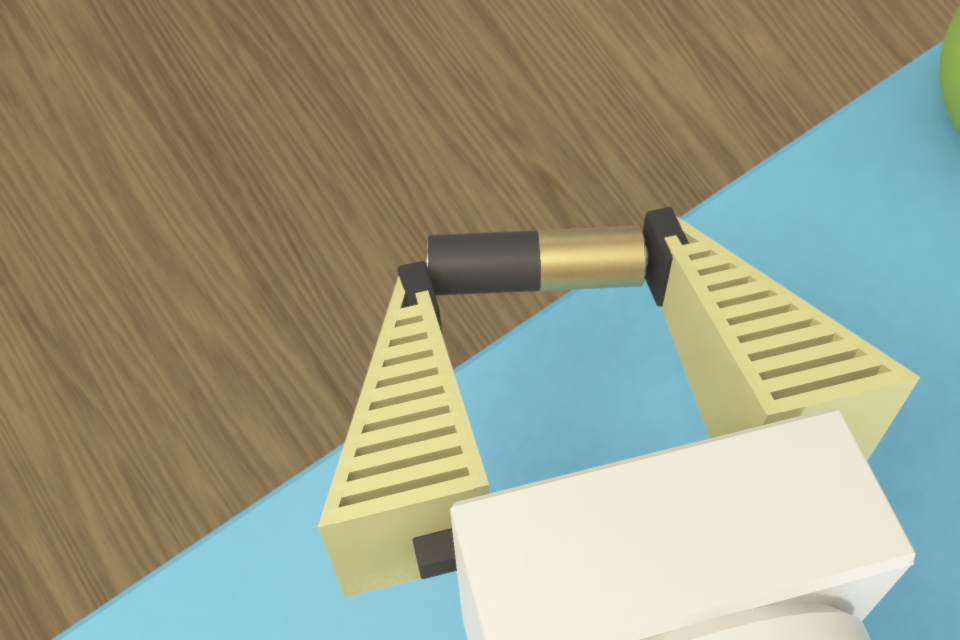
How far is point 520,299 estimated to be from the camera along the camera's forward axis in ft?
4.03

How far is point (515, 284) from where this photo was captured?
23.7 cm

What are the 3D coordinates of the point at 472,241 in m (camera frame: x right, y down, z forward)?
(-0.002, -0.018, 0.236)

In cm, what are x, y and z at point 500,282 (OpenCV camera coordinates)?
(0.5, -0.9, 23.6)

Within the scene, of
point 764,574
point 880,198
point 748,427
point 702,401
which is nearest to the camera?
point 764,574

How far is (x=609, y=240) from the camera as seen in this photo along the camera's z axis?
23.5 centimetres

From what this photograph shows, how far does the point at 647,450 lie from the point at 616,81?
39.69 inches

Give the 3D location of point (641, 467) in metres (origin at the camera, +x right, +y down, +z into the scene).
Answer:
(0.028, 0.026, 0.178)

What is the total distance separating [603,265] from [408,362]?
0.05 metres

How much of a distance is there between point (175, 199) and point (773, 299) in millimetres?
1150

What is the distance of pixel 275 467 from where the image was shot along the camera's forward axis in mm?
1190

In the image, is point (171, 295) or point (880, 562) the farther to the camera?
point (171, 295)

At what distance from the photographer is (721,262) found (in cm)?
22.5

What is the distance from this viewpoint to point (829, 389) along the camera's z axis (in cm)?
19.9

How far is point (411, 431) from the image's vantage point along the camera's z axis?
19.8cm

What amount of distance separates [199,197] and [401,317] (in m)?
1.11

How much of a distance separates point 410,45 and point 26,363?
0.61 meters

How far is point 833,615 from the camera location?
0.17 meters

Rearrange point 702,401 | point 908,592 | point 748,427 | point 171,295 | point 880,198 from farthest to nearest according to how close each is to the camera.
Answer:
point 171,295, point 880,198, point 908,592, point 702,401, point 748,427

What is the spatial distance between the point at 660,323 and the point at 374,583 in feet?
0.59

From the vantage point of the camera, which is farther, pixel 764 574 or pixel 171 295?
pixel 171 295

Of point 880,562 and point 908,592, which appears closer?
point 880,562

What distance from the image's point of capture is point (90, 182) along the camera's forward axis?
127.7 cm
